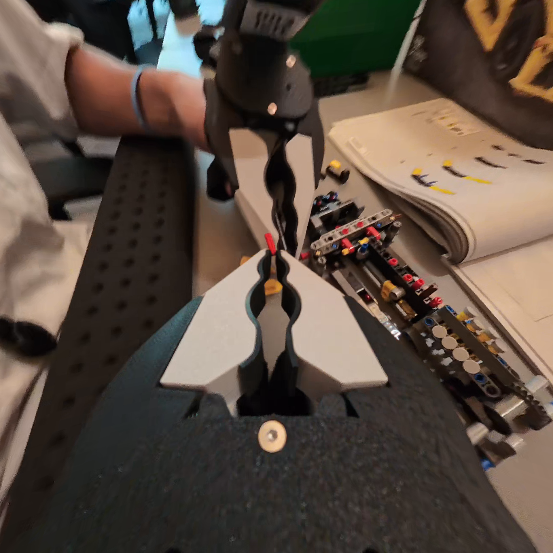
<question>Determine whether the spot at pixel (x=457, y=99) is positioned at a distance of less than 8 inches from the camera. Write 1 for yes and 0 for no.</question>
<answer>0</answer>
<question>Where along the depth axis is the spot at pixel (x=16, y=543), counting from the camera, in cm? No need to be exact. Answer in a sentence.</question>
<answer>The spot at pixel (x=16, y=543) is at a depth of 12 centimeters.</answer>
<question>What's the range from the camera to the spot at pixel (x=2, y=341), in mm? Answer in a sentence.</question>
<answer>The distance from the camera to the spot at pixel (x=2, y=341) is 156 millimeters.</answer>
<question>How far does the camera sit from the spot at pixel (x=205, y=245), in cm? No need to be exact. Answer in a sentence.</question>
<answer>The camera sees the spot at pixel (x=205, y=245) at a depth of 24 centimeters.</answer>
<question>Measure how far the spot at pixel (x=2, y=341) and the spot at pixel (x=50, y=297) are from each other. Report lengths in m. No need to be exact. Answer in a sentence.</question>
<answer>In the real scene, the spot at pixel (x=2, y=341) and the spot at pixel (x=50, y=297) are separated by 0.06 meters, point to point.</answer>
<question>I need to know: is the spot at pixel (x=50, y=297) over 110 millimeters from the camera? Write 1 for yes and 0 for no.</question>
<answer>1</answer>
